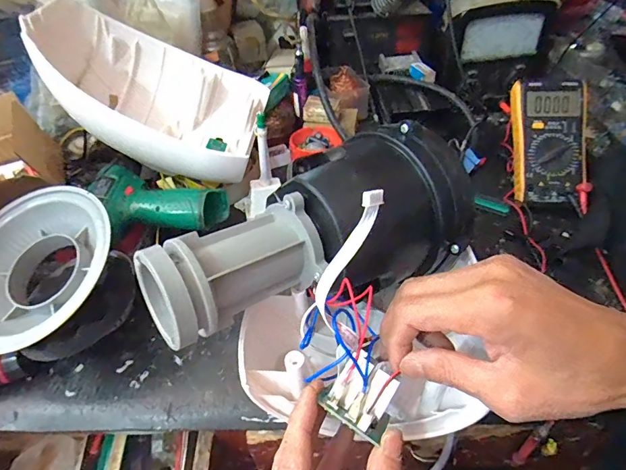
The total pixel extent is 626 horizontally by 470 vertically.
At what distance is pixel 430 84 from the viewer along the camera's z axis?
633mm

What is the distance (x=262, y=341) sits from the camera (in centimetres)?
33.1

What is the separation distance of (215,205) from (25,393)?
0.827 ft

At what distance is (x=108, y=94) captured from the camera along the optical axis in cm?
52.3

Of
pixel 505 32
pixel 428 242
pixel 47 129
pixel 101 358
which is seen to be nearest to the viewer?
pixel 428 242

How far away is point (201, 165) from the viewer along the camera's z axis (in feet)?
1.47

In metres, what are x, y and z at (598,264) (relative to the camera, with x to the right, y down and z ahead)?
(0.311, 0.032, 0.430)

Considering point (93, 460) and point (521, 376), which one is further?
point (93, 460)

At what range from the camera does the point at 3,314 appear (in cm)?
36.3

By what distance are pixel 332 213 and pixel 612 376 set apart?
0.18 m

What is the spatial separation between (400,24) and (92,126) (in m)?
0.56

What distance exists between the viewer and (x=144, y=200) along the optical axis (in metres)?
0.45

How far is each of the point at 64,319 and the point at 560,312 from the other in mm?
363

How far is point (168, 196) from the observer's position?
0.45 meters

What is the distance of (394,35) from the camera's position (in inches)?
29.16

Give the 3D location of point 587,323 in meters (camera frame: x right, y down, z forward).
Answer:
(0.145, 0.046, 0.209)

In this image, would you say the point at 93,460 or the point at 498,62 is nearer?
the point at 93,460

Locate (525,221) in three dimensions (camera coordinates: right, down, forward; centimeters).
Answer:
(25.3, -1.7, 47.2)

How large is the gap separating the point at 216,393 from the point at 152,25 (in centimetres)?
47.9

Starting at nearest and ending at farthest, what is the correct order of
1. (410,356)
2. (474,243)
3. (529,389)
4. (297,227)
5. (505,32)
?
(529,389), (410,356), (297,227), (474,243), (505,32)

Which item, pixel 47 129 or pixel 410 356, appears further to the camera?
pixel 47 129

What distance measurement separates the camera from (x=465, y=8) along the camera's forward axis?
601mm

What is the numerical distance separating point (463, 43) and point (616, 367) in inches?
22.83
